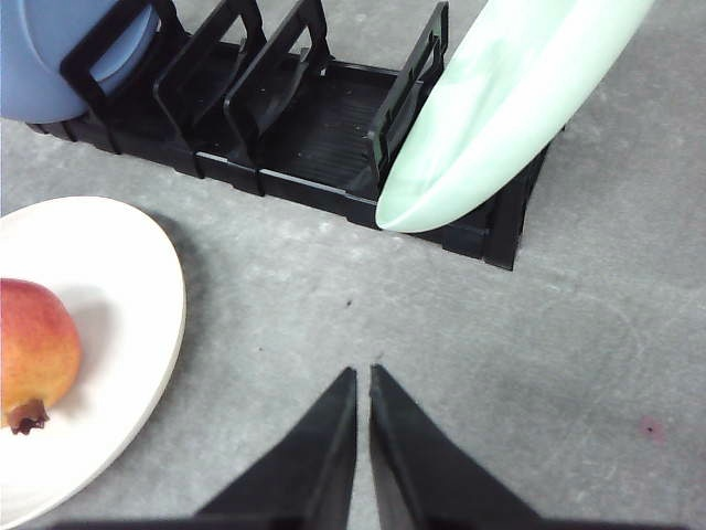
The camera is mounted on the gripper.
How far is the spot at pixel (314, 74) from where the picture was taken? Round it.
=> Estimated at 36 centimeters.
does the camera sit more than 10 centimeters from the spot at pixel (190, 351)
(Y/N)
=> Y.
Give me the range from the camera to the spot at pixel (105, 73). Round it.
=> I'd estimate 35 centimeters.
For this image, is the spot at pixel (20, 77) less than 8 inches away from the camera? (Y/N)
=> N.
